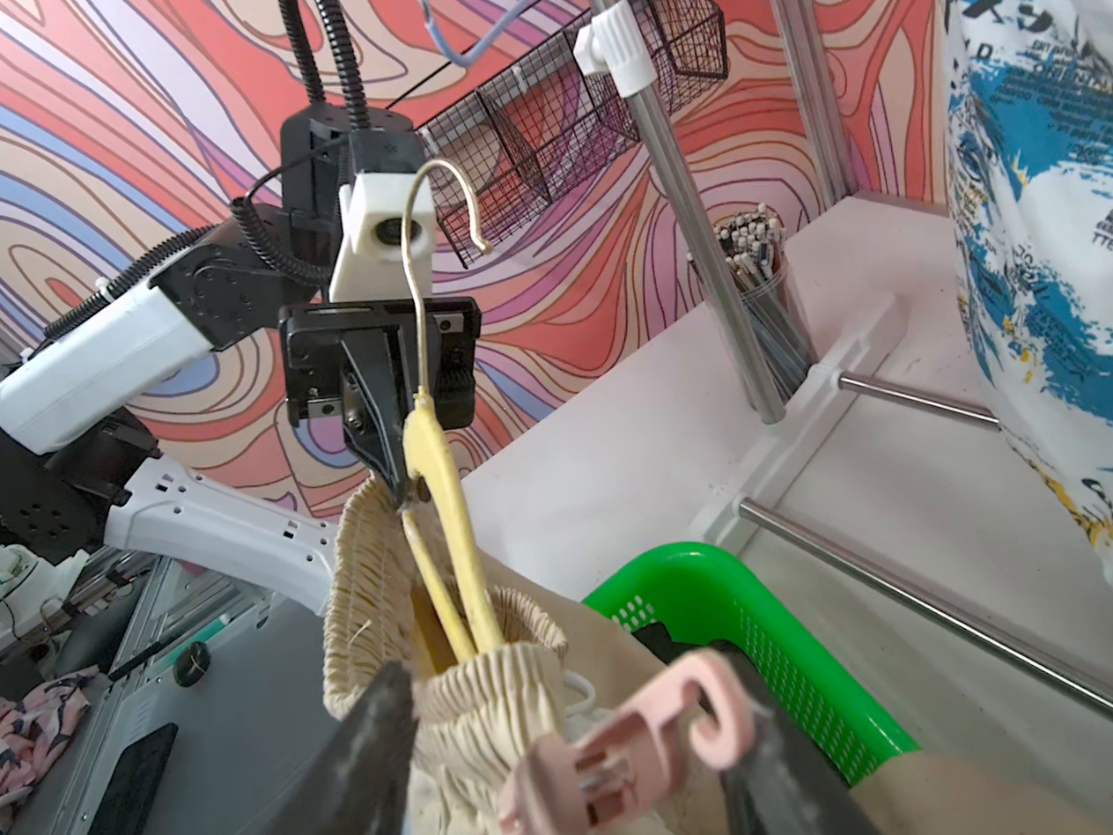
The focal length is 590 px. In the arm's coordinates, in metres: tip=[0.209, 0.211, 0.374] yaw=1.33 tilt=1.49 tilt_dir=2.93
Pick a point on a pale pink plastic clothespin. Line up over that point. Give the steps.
Pale pink plastic clothespin: pixel (624, 786)
Going straight down, the gripper lands at: (595, 738)
Offset right in the picture ~ 0.002 m
Offset up in the picture ~ -0.004 m
Picture right, in the arm's axes = (cos(yaw), sin(yaw)) = (cos(1.33), sin(1.33)) = (0.238, 0.971)
Picture up, in the arm's axes = (-sin(yaw), cos(yaw)) = (-0.971, 0.238)
Move = offset right * picture right + offset up * picture up = 0.002 * (0.238, 0.971) + (-0.004) * (-0.971, 0.238) = (0.004, 0.001) m
Goal = tip + move = (0.209, 0.211) + (0.004, 0.001) = (0.213, 0.212) m
Length of the move = sqrt(0.004**2 + 0.001**2) = 0.004 m
Lined up before the move (within 0.02 m)? 0.004 < 0.02, so yes
